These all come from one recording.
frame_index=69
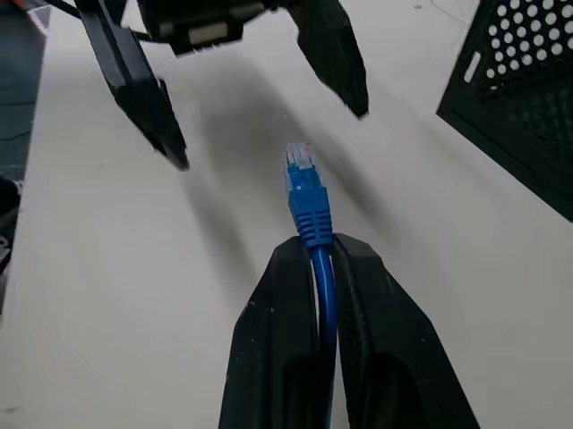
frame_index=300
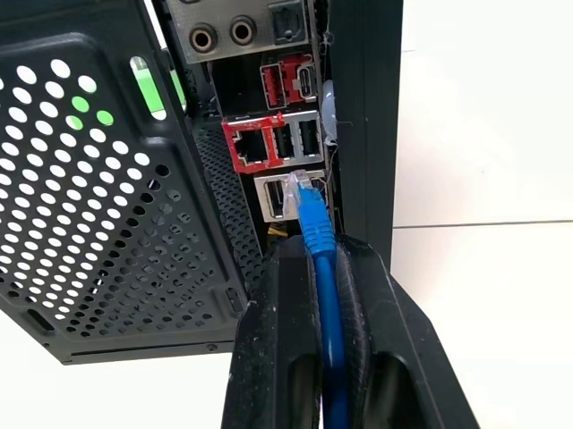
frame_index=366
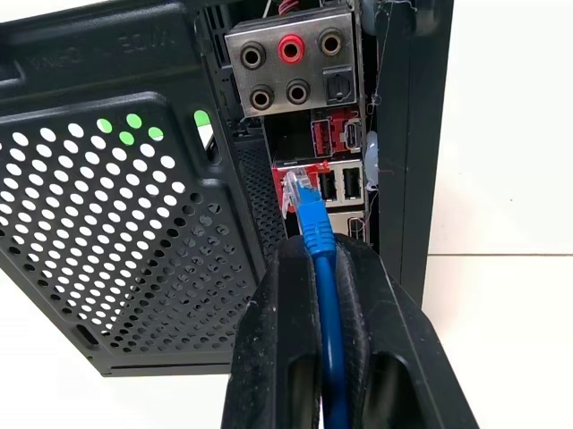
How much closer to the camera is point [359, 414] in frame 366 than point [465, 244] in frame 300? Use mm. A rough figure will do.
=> 153 millimeters
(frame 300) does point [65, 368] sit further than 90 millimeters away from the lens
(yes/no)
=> yes
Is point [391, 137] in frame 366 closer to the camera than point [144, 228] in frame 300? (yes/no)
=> yes
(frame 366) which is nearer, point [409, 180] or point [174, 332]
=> point [409, 180]
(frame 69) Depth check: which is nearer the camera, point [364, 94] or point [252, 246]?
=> point [364, 94]
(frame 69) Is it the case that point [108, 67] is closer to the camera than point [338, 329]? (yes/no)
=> no
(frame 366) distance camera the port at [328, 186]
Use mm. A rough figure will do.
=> 128 millimeters
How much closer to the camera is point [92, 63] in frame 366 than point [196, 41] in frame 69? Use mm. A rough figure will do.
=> 58 millimeters
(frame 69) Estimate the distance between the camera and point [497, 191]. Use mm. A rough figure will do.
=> 208 millimeters
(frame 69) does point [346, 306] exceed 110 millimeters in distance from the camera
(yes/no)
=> no
